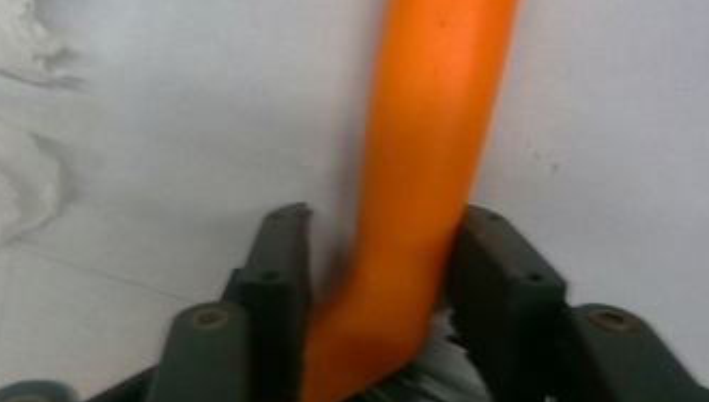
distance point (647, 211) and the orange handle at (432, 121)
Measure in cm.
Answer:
approximately 6.4 centimeters
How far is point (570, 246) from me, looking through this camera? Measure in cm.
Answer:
approximately 10.9 centimeters
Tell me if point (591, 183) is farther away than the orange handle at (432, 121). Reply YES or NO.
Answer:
YES
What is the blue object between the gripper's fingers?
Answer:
It's orange, not blue; it looks like a handle.
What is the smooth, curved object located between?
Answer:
It is between the two dark fingers of the gripper.
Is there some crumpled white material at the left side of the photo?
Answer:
Yes, there is crumpled white material at the left side.
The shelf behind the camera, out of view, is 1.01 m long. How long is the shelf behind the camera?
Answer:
The shelf behind the camera is 1.01 m long.
